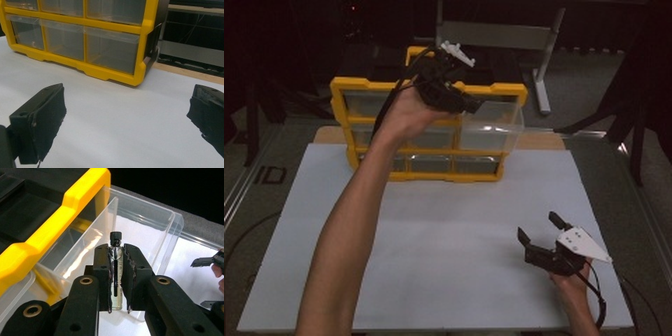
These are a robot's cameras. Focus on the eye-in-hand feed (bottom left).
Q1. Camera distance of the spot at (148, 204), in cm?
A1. 17.0 cm

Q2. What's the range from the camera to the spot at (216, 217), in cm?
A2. 124.1 cm

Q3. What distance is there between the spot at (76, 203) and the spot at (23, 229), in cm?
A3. 5.3 cm

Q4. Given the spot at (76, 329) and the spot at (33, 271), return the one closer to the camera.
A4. the spot at (76, 329)

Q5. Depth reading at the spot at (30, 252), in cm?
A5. 10.9 cm

